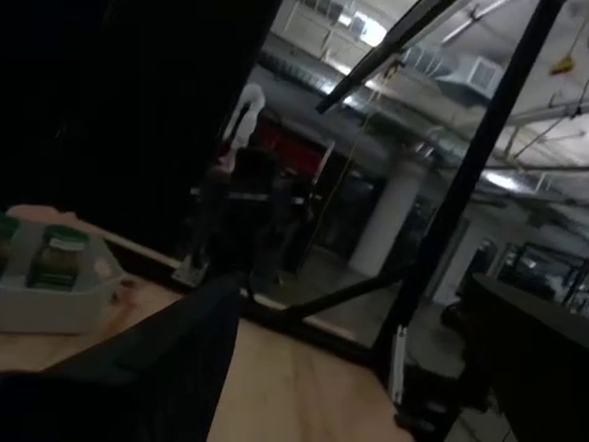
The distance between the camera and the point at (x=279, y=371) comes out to 0.62 meters.
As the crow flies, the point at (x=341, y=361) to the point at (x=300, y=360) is 0.12 meters.
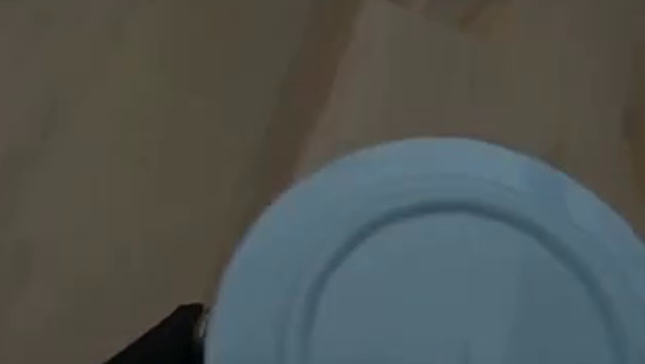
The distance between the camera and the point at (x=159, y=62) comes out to 0.19 meters.
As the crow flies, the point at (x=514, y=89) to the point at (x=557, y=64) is 0.02 meters.
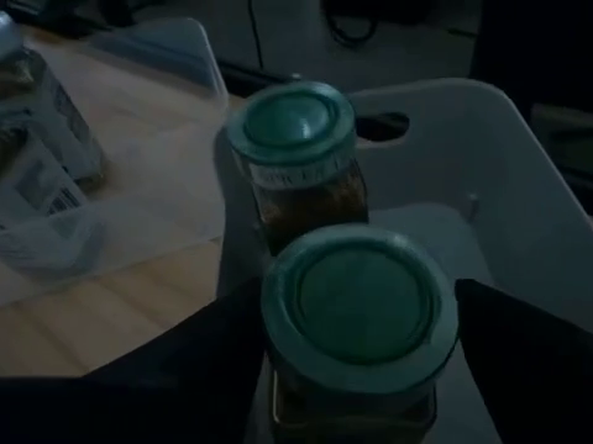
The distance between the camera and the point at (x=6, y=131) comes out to 0.20 meters.
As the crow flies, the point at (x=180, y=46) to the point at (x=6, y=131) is 0.15 meters.
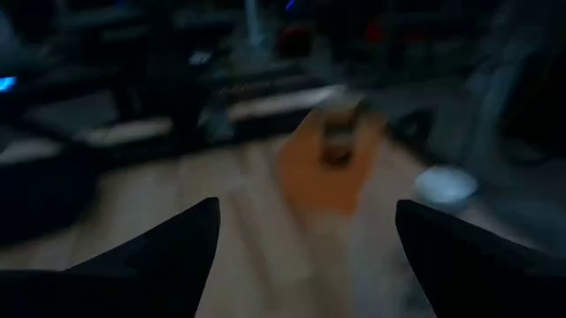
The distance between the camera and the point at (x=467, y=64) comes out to 3.18 meters.
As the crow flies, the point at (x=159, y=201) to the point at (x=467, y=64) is 3.72 meters.
